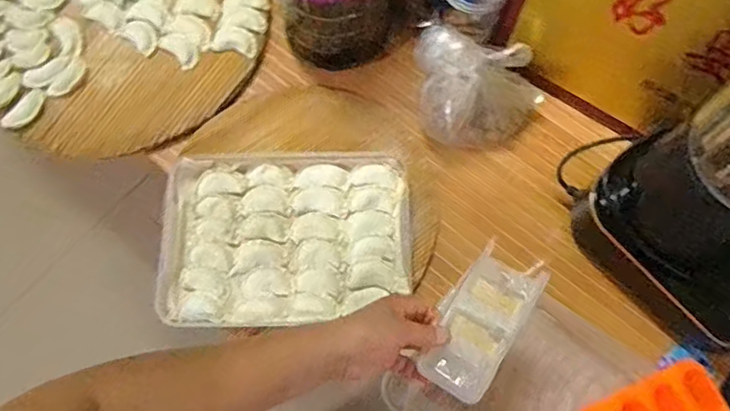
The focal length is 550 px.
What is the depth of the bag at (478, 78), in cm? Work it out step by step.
Opposite edges: (420, 96), (544, 96)
Real span ≈ 16.0 cm
Span in pixels = 544 − 420 = 124 px
Depth = focal length × real span / span in pixels = 550 × 16.0 / 124 = 71.0 cm
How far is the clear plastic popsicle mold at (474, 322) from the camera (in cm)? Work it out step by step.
Opposite edges: (540, 261), (461, 402)
Real span ≈ 15.4 cm
Span in pixels = √((540 − 461)² + (402 − 261)²) = 162 px
Depth = focal length × real span / span in pixels = 550 × 15.4 / 162 = 52.3 cm
